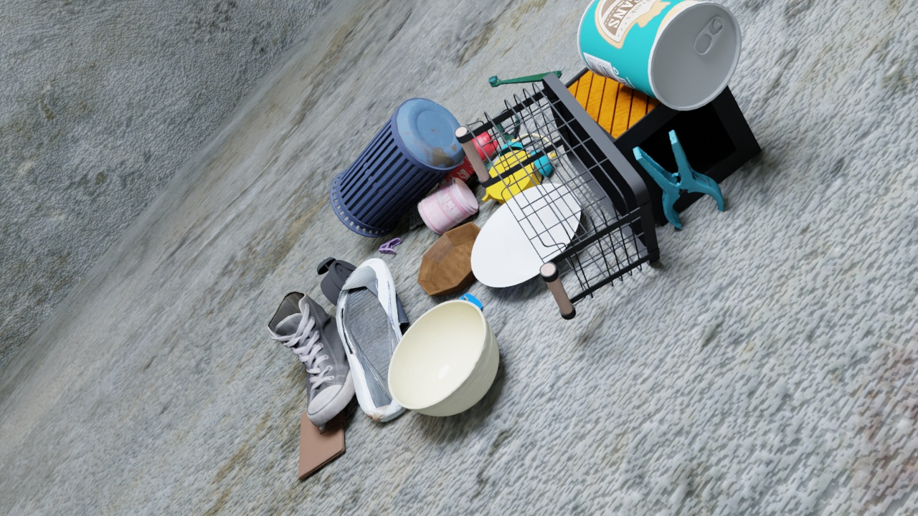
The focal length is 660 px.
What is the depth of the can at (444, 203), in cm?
105.9
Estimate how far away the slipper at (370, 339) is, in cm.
96.3
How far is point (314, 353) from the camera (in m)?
0.94
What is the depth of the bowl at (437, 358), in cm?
81.3
